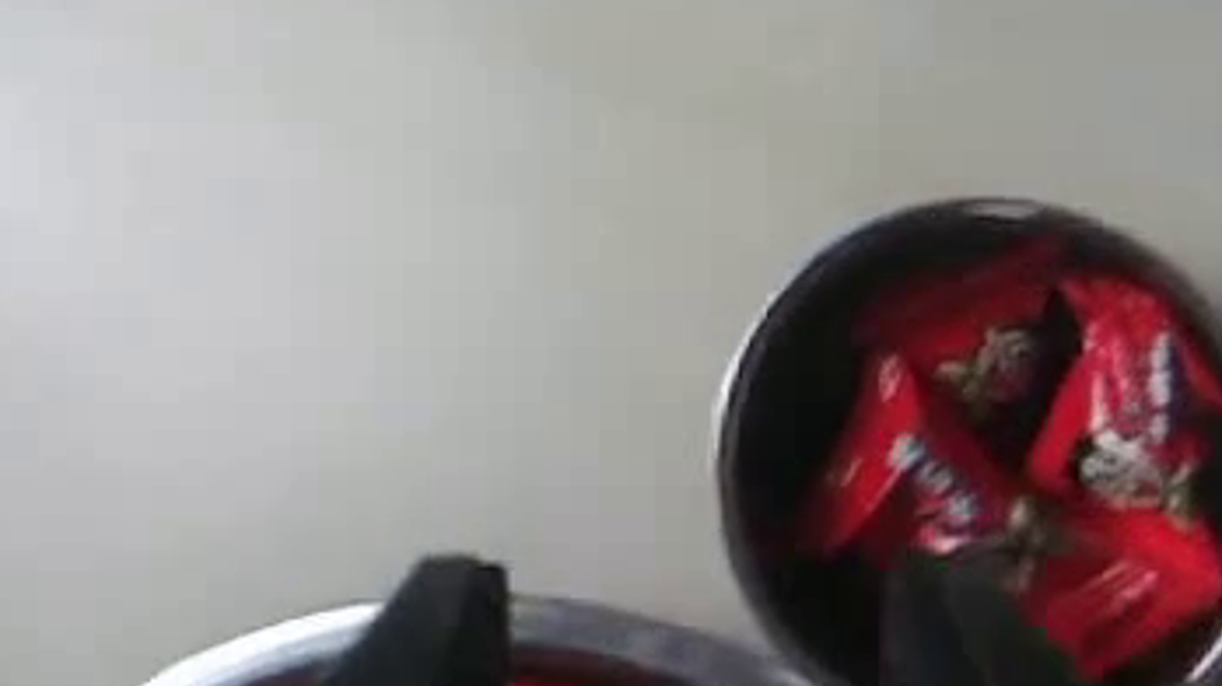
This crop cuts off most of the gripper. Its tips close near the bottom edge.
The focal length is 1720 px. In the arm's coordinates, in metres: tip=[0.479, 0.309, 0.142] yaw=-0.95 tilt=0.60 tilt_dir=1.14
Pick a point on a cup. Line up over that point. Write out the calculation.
Cup: at (747, 397)
Where the gripper would land: (1014, 574)
Gap right in the image ≈ -0.022 m
Gap up in the image ≈ 0.023 m
Image right, in the arm's axes = (cos(yaw), sin(yaw)) = (cos(-0.95), sin(-0.95)) = (0.582, -0.813)
Image up, in the arm's axes = (-sin(yaw), cos(yaw)) = (0.813, 0.582)
Move = gap right × image right + gap up × image up = -0.022 × (0.582, -0.813) + 0.023 × (0.813, 0.582) = (0.006, 0.031) m
New position = tip + move = (0.479, 0.309) + (0.006, 0.031) = (0.485, 0.340) m
Length of the move = √(0.006² + 0.031²) = 0.032 m
Already lined up (within 0.02 m)? 0.032 ≥ 0.02, so no
